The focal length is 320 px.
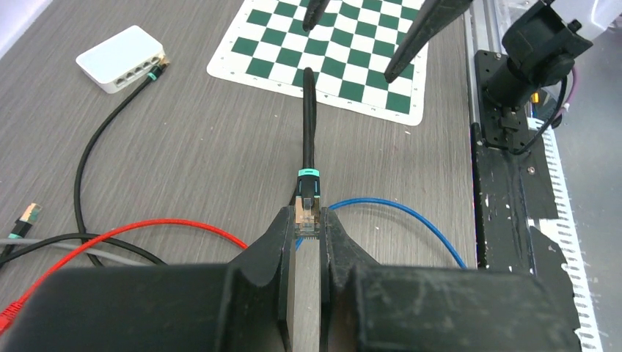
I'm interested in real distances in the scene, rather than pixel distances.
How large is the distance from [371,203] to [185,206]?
0.23 metres

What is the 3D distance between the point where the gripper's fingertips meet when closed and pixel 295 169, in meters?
0.28

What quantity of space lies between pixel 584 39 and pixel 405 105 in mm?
219

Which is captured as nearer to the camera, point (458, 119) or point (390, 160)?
point (390, 160)

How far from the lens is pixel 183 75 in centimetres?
47.9

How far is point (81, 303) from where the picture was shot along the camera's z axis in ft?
0.10

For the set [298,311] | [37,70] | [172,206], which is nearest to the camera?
[298,311]

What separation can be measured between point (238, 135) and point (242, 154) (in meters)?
0.03

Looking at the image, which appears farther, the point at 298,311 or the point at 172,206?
the point at 172,206

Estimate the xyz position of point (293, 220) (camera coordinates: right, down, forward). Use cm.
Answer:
(-0.7, 1.8, 12.8)

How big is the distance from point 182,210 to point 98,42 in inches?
12.83

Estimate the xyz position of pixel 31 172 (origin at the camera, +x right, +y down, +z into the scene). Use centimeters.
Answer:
(-34.6, -0.5, 38.7)

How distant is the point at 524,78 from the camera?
0.44m

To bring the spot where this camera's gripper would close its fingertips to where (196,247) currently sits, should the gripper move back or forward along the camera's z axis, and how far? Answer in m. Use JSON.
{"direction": "forward", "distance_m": 0.217}

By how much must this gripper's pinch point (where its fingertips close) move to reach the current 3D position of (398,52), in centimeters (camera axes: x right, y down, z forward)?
(4.7, -8.1, 0.9)

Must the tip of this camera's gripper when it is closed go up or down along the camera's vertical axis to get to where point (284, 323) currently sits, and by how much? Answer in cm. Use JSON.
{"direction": "down", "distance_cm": 1.7}

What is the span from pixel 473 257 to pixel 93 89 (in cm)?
56.6

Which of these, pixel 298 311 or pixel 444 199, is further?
pixel 444 199

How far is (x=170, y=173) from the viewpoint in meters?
0.40

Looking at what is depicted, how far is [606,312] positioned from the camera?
37.4 cm

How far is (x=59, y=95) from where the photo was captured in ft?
1.45

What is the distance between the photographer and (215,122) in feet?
1.46

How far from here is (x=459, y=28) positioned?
1.933ft

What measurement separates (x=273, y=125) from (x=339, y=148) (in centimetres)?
10.0

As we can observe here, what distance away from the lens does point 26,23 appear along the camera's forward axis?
495 mm

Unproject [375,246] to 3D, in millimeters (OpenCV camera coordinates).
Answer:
(78, 85, 386)

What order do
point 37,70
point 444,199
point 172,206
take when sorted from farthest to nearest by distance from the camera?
1. point 37,70
2. point 444,199
3. point 172,206
